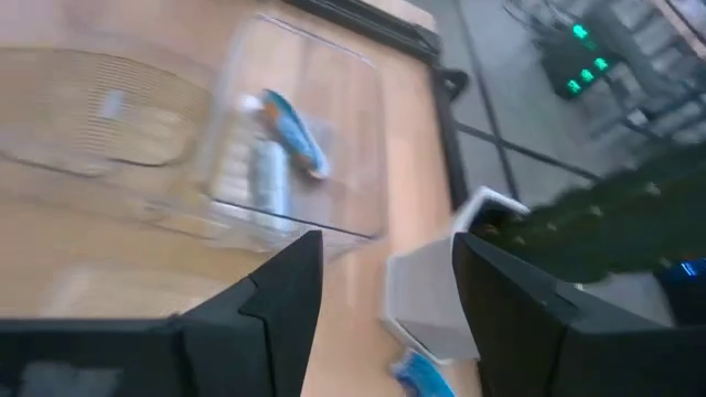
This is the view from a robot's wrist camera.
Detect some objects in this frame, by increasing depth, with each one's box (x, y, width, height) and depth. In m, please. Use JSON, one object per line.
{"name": "green cactus", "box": [473, 143, 233, 140], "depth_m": 0.186}
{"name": "white plant pot", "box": [382, 186, 148, 178], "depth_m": 0.318}
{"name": "clear plastic bin", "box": [0, 0, 387, 256], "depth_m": 0.359}
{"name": "black power supply", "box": [536, 22, 85, 78], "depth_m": 3.027}

